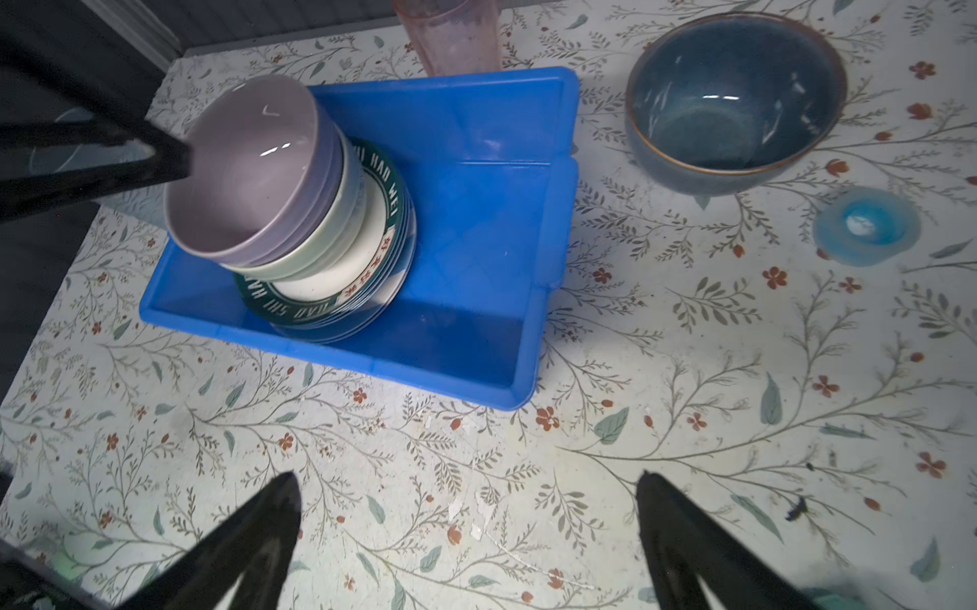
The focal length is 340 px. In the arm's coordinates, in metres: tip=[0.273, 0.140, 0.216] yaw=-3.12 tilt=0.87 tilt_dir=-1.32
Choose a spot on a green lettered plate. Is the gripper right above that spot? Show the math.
Green lettered plate: pixel (391, 233)
Going straight down, the gripper lands at: (533, 456)
Error right in the picture ≈ -0.115 m
Error up in the picture ≈ 0.184 m
Picture right, in the arm's axes = (cos(yaw), sin(yaw)) = (cos(-3.12), sin(-3.12)) = (-1.000, -0.022)
Picture up, in the arm's axes = (-sin(yaw), cos(yaw)) = (0.022, -1.000)
Move = error right × picture right + error up × picture up = -0.115 × (-1.000, -0.022) + 0.184 × (0.022, -1.000) = (0.119, -0.181) m
Goal = tip + move = (0.273, 0.140) + (0.119, -0.181) = (0.392, -0.041) m
Distance to move = √(0.119² + (-0.181)²) = 0.217 m
Lined up (within 0.02 m)? 0.217 ≥ 0.02, so no
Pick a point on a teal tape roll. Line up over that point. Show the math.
Teal tape roll: pixel (866, 224)
Going straight down, the gripper lands at: (533, 456)
Error right in the picture ≈ 0.260 m
Error up in the picture ≈ 0.149 m
Picture right, in the arm's axes = (cos(yaw), sin(yaw)) = (cos(-3.12), sin(-3.12)) = (-1.000, -0.022)
Picture up, in the arm's axes = (-sin(yaw), cos(yaw)) = (0.022, -1.000)
Move = error right × picture right + error up × picture up = 0.260 × (-1.000, -0.022) + 0.149 × (0.022, -1.000) = (-0.257, -0.155) m
Goal = tip + move = (0.273, 0.140) + (-0.257, -0.155) = (0.016, -0.015) m
Distance to move = √((-0.257)² + (-0.155)²) = 0.300 m
Lined up to begin with (within 0.02 m)? 0.300 ≥ 0.02, so no
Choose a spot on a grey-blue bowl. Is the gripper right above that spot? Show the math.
Grey-blue bowl: pixel (734, 100)
Going straight down, the gripper lands at: (533, 456)
Error right in the picture ≈ 0.200 m
Error up in the picture ≈ 0.271 m
Picture right, in the arm's axes = (cos(yaw), sin(yaw)) = (cos(-3.12), sin(-3.12)) = (-1.000, -0.022)
Picture up, in the arm's axes = (-sin(yaw), cos(yaw)) = (0.022, -1.000)
Move = error right × picture right + error up × picture up = 0.200 × (-1.000, -0.022) + 0.271 × (0.022, -1.000) = (-0.194, -0.275) m
Goal = tip + move = (0.273, 0.140) + (-0.194, -0.275) = (0.079, -0.135) m
Distance to move = √((-0.194)² + (-0.275)²) = 0.337 m
Lined up (within 0.02 m)? 0.337 ≥ 0.02, so no
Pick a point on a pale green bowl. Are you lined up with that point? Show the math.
Pale green bowl: pixel (327, 238)
Going straight down, the gripper lands at: (533, 456)
Error right in the picture ≈ -0.150 m
Error up in the picture ≈ 0.159 m
Picture right, in the arm's axes = (cos(yaw), sin(yaw)) = (cos(-3.12), sin(-3.12)) = (-1.000, -0.022)
Picture up, in the arm's axes = (-sin(yaw), cos(yaw)) = (0.022, -1.000)
Move = error right × picture right + error up × picture up = -0.150 × (-1.000, -0.022) + 0.159 × (0.022, -1.000) = (0.153, -0.156) m
Goal = tip + move = (0.273, 0.140) + (0.153, -0.156) = (0.426, -0.016) m
Distance to move = √(0.153² + (-0.156)²) = 0.219 m
Lined up (within 0.02 m)? 0.219 ≥ 0.02, so no
